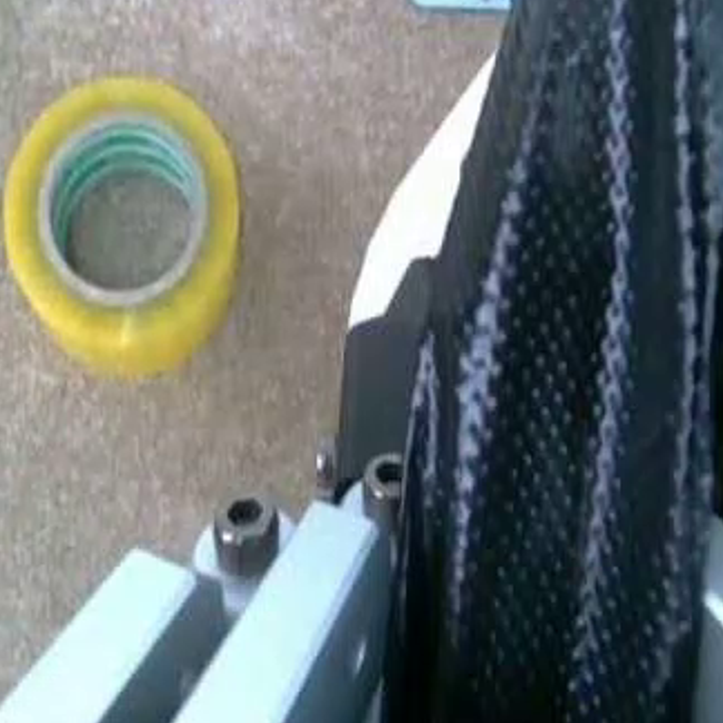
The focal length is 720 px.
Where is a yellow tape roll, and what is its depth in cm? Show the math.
Location: (112, 126)
Edges: (5, 227), (237, 227)
Size in pixels = 237 - 5 = 232 px
Actual size ≈ 11.8 cm
Distance from the camera = focal length × actual size / size in pixels = 720 × 11.8 / 232 = 36.6 cm
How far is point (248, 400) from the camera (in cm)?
41.2
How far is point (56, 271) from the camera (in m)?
0.370
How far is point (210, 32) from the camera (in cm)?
47.3
